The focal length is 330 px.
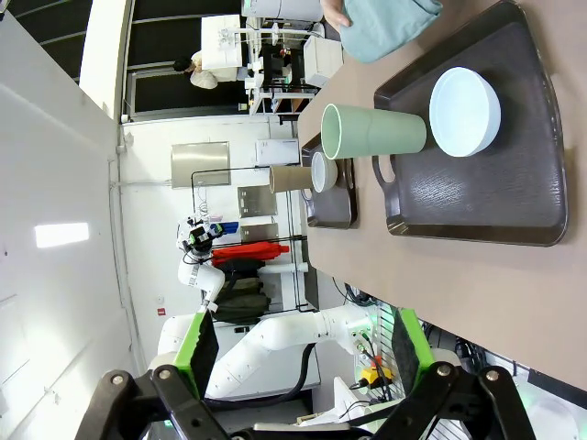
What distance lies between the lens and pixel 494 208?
1.256 feet

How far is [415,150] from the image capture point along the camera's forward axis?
524mm

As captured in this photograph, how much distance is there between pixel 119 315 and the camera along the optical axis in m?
3.99

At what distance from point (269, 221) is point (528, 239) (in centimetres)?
496.8

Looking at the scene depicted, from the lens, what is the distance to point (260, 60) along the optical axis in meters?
3.22

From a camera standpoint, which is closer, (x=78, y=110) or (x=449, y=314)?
(x=449, y=314)

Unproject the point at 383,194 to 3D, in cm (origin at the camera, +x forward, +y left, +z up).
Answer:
(63.2, -16.7, 6.2)

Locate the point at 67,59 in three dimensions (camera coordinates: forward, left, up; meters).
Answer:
(4.046, 3.788, 2.757)

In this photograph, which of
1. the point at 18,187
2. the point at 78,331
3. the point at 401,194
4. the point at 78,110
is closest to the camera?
the point at 401,194

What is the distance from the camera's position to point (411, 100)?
0.54 metres

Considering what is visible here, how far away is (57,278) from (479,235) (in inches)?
128.33

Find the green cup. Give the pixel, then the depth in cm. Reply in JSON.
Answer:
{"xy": [374, 130], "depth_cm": 47.3}

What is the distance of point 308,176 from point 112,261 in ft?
13.01

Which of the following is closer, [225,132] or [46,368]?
[46,368]

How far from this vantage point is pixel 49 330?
2195 mm

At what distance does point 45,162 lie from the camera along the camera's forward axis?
2.40 m

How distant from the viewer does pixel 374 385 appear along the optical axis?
0.98 meters

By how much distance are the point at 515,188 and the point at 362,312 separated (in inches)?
32.88
